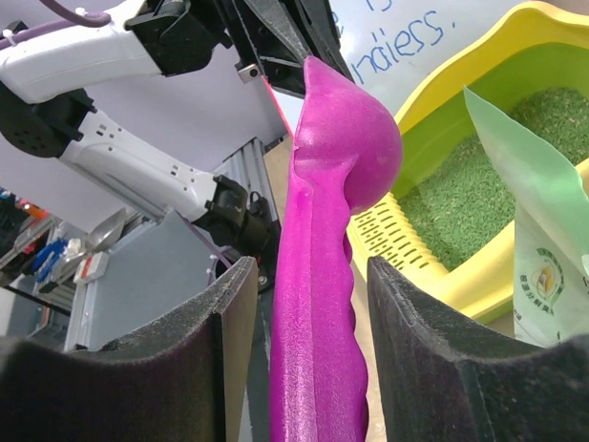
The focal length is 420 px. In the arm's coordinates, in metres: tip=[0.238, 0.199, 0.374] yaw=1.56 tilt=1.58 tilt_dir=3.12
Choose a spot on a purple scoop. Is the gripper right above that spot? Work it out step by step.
Purple scoop: at (346, 156)
Spot straight below the gripper: (311, 261)
Error right in the picture ≈ 0.019 m
Error up in the picture ≈ 0.040 m
Picture right, in the arm's axes = (cos(yaw), sin(yaw)) = (cos(1.56), sin(1.56)) = (0.011, 1.000)
Picture up, in the arm's axes = (-sin(yaw), cos(yaw)) = (-1.000, 0.011)
Move = error right × picture right + error up × picture up = 0.019 × (0.011, 1.000) + 0.040 × (-1.000, 0.011) = (-0.040, 0.019) m
Goal = tip + move = (0.238, 0.199) + (-0.040, 0.019) = (0.198, 0.218) m
Length of the move = √((-0.040)² + 0.019²) = 0.044 m
Lined up (within 0.02 m)? 0.044 ≥ 0.02, so no
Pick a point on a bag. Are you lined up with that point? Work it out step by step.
Bag: at (579, 305)
Spot straight below the gripper: (311, 261)
Error right in the picture ≈ 0.081 m
Error up in the picture ≈ 0.026 m, ignoring height (the point only appears below the landing spot because of the viewpoint)
Picture right, in the arm's axes = (cos(yaw), sin(yaw)) = (cos(1.56), sin(1.56)) = (0.011, 1.000)
Picture up, in the arm's axes = (-sin(yaw), cos(yaw)) = (-1.000, 0.011)
Move = error right × picture right + error up × picture up = 0.081 × (0.011, 1.000) + 0.026 × (-1.000, 0.011) = (-0.025, 0.081) m
Goal = tip + move = (0.238, 0.199) + (-0.025, 0.081) = (0.213, 0.280) m
Length of the move = √((-0.025)² + 0.081²) = 0.085 m
Lined up (within 0.02 m)? 0.085 ≥ 0.02, so no
